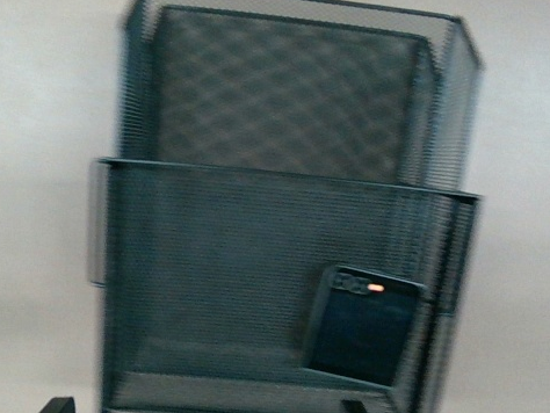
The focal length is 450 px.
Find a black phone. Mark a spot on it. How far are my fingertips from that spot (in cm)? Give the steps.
Where the fingertips would meet: pixel (211, 411), depth ~ 16.4 cm
Black phone: pixel (362, 314), depth ~ 31.9 cm
Forward = object depth - fingertip depth = 31.9 - 16.4 = 15.5 cm
Right of the fingertips ~ 9.7 cm
Down from the fingertips ~ -1.2 cm
Distance = sqrt(forward**2 + right**2 + down**2) = sqrt(15.5**2 + 9.7**2 + (-1.2)**2) = 18.3 cm
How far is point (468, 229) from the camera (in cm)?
30.7
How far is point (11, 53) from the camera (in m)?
0.41
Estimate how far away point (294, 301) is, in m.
0.46
